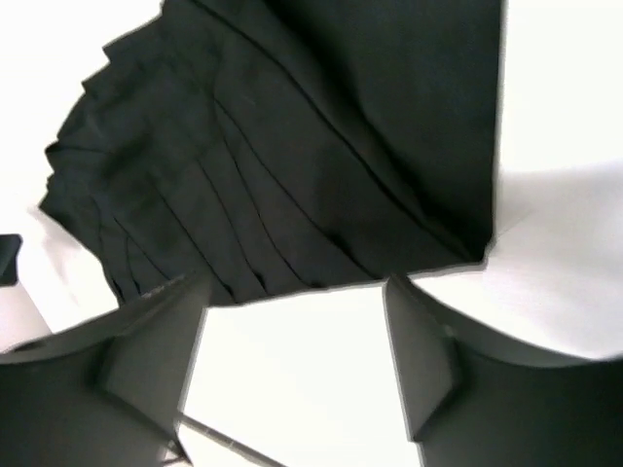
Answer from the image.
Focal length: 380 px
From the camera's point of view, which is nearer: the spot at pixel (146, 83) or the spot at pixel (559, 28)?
spot at pixel (559, 28)
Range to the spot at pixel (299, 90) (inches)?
8
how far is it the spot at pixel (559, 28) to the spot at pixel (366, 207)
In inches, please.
5
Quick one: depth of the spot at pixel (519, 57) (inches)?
6
